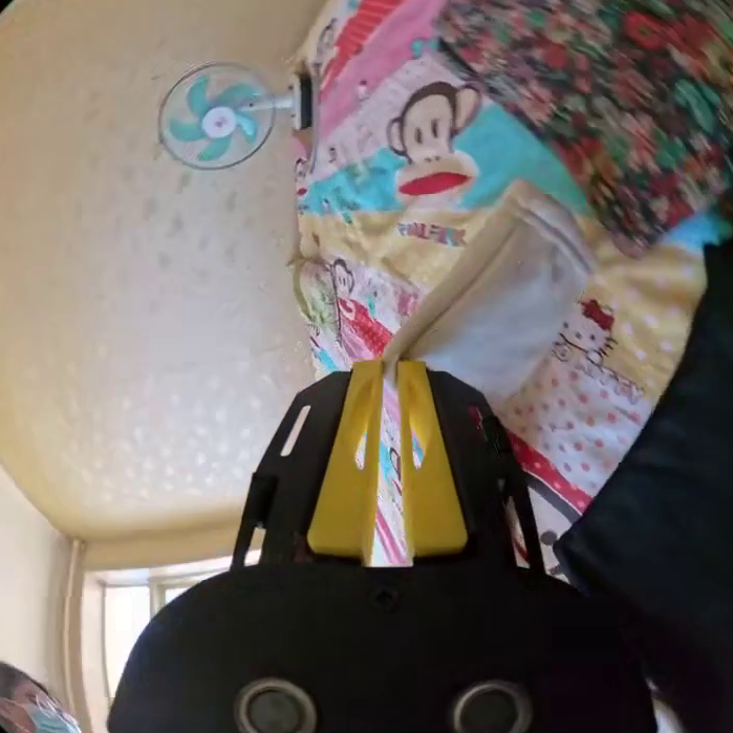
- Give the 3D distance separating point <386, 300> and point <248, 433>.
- 144.4 cm
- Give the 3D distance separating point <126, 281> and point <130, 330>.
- 23.7 cm
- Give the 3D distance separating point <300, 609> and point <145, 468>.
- 213.2 cm
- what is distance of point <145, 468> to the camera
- 152.1 cm
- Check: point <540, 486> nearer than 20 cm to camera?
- No
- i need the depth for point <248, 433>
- 166.4 cm
